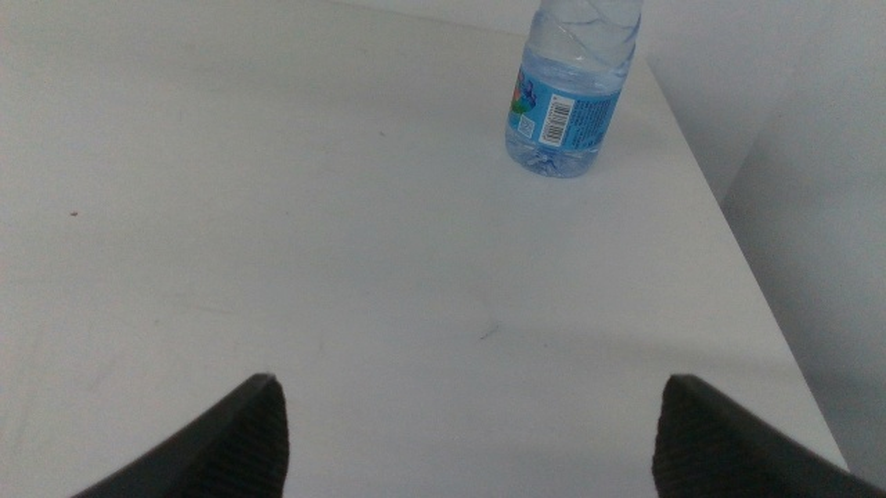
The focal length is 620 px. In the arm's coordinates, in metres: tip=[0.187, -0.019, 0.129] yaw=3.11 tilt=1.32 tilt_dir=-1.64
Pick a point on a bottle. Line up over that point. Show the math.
Bottle: at (583, 33)
Spot straight below the gripper: below the image
Error right in the image ≈ 0.076 m
Error up in the image ≈ 0.303 m
Image right, in the arm's axes = (cos(yaw), sin(yaw)) = (cos(3.11), sin(3.11)) = (-1.000, 0.032)
Image up, in the arm's axes = (-sin(yaw), cos(yaw)) = (-0.032, -1.000)
Move = error right · image right + error up · image up = 0.076 · (-1.000, 0.032) + 0.303 · (-0.032, -1.000) = (-0.086, -0.301) m
New position = tip + move = (0.187, -0.019) + (-0.086, -0.301) = (0.101, -0.320) m
Length of the move = √((-0.086)² + (-0.301)²) = 0.313 m
Lined up before the move (within 0.02 m)? 0.313 ≥ 0.02, so no
